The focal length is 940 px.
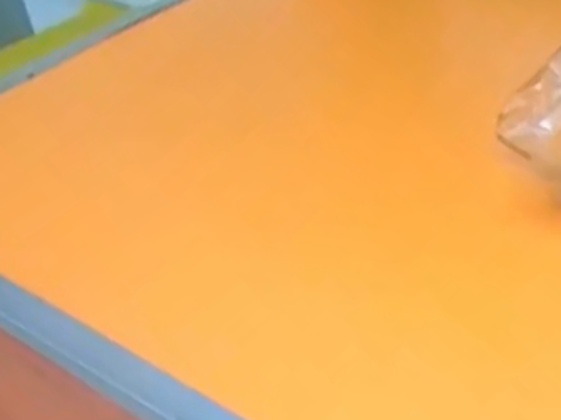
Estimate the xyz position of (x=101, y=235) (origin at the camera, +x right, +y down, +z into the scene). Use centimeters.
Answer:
(-17.1, 2.5, 94.0)

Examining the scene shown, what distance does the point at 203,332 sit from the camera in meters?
1.085

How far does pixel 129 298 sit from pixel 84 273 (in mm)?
65

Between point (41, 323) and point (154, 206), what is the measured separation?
500 millimetres

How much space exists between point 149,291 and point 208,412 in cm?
66.0

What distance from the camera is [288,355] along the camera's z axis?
43.80 inches

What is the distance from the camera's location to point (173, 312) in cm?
106.4

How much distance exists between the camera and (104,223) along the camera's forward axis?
930 millimetres

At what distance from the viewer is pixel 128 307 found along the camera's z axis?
3.420 ft

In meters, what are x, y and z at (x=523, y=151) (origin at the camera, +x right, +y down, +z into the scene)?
(0.108, -0.026, 0.409)

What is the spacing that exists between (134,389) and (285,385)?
772 millimetres

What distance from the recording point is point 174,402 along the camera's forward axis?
38.2 cm

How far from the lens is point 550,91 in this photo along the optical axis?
16.14 inches

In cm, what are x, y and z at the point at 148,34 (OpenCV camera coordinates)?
(-9.4, -12.7, 69.7)

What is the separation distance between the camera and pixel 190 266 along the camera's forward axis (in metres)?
1.013

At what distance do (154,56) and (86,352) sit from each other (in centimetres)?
36.4

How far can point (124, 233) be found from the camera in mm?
952
